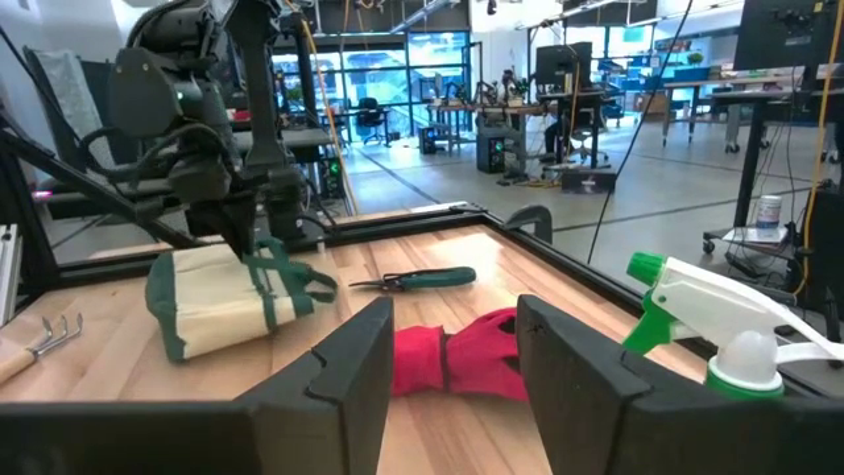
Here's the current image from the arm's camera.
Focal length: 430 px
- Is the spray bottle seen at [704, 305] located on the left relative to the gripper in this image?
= no
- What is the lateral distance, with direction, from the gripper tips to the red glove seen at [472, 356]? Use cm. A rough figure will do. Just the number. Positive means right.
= 3
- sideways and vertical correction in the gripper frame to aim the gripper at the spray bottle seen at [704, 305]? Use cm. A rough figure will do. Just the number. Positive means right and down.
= 12, 4
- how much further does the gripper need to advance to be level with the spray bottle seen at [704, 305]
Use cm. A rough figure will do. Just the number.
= 8
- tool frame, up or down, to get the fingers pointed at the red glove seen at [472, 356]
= down
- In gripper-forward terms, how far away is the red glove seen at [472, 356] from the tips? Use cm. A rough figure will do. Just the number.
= 20
